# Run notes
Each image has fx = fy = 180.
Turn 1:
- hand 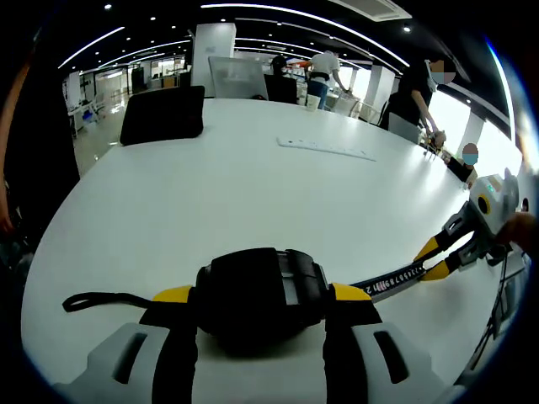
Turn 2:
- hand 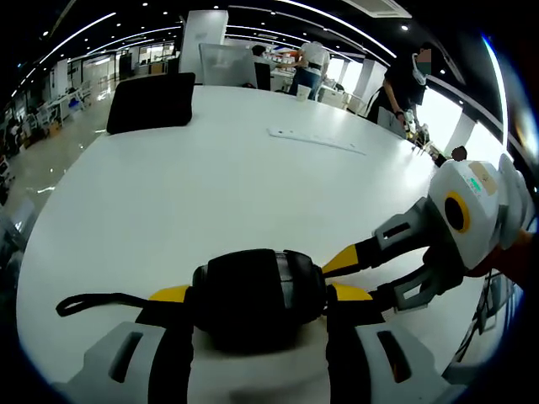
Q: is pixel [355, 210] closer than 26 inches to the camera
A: yep
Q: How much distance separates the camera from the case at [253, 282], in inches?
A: Somewhere near 3.0 inches.
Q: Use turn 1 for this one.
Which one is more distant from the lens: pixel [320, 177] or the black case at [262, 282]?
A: I'd go with pixel [320, 177].
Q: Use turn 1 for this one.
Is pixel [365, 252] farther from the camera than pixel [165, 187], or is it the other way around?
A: Pixel [165, 187], I'd say.
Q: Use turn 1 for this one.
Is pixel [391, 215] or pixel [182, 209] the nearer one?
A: That would be pixel [182, 209].
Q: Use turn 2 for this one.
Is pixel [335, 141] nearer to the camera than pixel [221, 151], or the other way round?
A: Pixel [221, 151], by the look of it.
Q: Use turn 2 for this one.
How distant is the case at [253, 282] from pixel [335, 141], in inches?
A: Roughly 19.8 inches.
